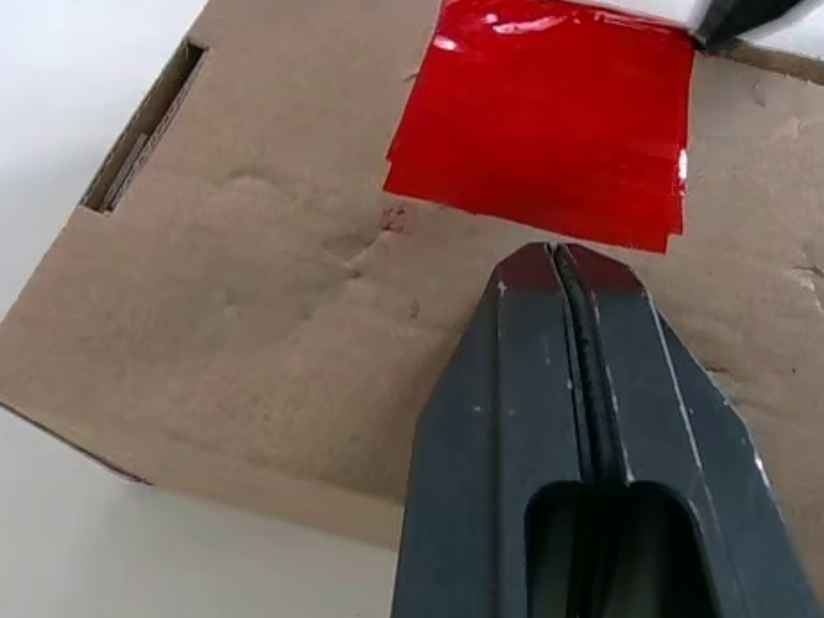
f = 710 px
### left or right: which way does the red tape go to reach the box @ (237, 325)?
left

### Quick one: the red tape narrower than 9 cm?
yep

